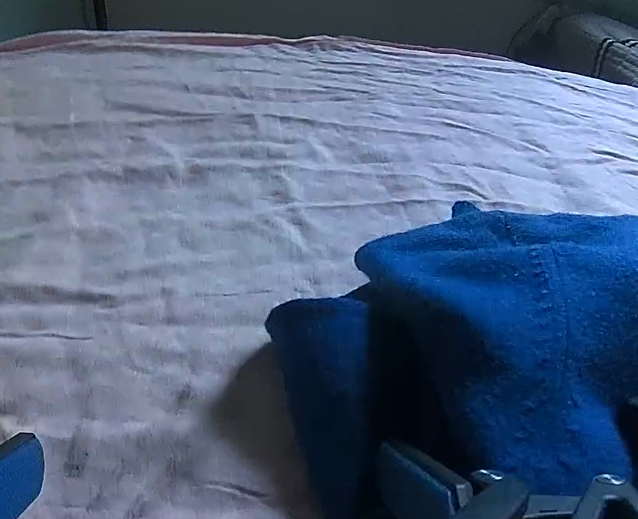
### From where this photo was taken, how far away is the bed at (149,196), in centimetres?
Around 26.7 centimetres.

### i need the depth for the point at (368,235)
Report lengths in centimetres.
Maybe 25.3 centimetres.

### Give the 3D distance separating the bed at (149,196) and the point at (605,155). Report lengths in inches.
approx 12.1 inches

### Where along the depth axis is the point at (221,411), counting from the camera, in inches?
About 6.6 inches from the camera.

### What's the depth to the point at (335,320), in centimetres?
I'd say 17.0 centimetres.

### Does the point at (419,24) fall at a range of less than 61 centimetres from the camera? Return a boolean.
false

